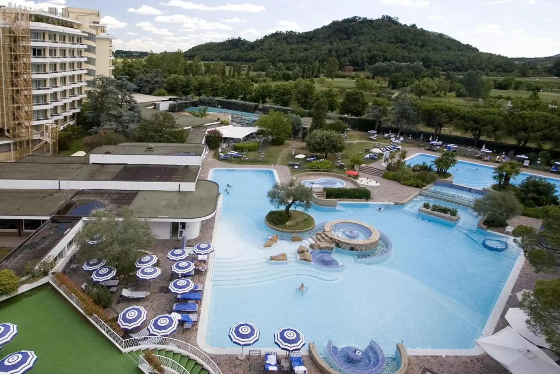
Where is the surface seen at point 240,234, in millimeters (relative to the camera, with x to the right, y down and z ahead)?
(-2740, 3189, 26288)

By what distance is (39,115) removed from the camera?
40034mm

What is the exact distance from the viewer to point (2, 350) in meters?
13.1

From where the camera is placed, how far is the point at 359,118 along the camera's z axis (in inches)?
2464

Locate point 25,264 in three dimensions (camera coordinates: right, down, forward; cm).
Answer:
(-1170, 353, 1725)

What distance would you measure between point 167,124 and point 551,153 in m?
45.8

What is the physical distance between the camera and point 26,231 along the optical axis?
22.6m

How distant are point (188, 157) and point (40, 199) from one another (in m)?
11.5

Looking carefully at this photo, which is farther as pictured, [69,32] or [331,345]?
[69,32]

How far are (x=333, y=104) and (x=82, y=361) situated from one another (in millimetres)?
60611

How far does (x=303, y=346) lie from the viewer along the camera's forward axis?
15870 mm

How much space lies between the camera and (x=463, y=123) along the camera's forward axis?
54.0m

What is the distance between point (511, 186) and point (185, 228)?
98.5 feet

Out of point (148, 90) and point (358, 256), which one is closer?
point (358, 256)

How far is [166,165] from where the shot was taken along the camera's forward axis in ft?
104

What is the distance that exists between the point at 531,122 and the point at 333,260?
39001 mm

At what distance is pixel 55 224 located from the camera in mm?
21268

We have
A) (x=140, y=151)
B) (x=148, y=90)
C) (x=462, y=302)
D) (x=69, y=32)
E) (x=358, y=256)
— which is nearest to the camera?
(x=462, y=302)

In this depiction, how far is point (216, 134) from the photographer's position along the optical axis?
152 ft

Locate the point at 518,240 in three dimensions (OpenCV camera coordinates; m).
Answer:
(16.46, 3.66, 28.35)

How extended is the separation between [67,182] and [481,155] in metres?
47.7

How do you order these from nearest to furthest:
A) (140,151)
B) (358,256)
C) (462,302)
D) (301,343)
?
(301,343) → (462,302) → (358,256) → (140,151)

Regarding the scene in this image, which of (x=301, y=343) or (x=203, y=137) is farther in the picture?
(x=203, y=137)
